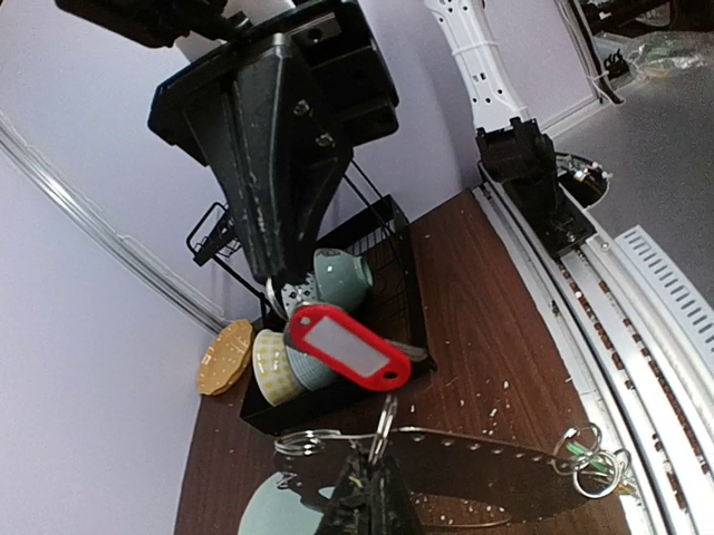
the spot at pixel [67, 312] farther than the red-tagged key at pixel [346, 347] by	45.4 centimeters.
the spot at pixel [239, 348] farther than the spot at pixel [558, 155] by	23.5 centimeters.
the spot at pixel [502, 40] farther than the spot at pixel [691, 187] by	17.9 centimeters.
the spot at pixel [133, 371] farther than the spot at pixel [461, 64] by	26.6 centimeters.
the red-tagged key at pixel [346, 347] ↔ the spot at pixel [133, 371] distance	73.0 centimeters.
